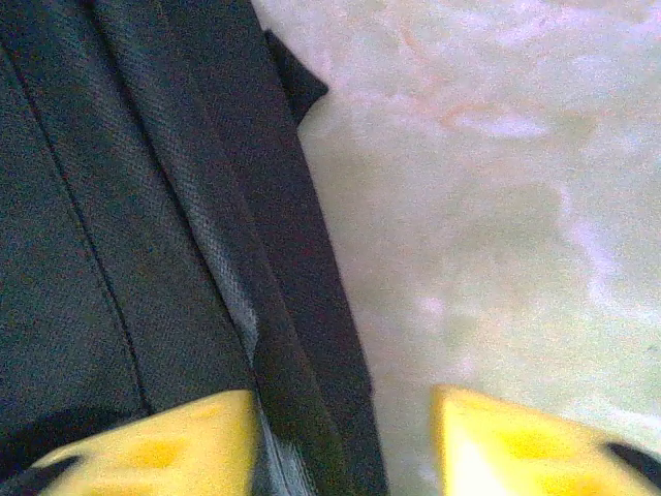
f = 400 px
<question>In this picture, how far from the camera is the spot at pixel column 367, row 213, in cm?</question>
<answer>Close to 15.8 cm.</answer>
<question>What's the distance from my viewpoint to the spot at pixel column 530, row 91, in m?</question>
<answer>Maybe 0.137 m.</answer>
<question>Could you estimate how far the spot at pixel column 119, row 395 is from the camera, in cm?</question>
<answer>It's 13.4 cm away.</answer>
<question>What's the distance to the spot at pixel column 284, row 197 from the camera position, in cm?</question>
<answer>The spot at pixel column 284, row 197 sits about 14.7 cm away.</answer>
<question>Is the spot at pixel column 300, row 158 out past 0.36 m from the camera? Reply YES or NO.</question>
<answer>NO</answer>
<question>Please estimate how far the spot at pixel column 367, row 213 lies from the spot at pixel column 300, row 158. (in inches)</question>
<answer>roughly 1.3 in</answer>
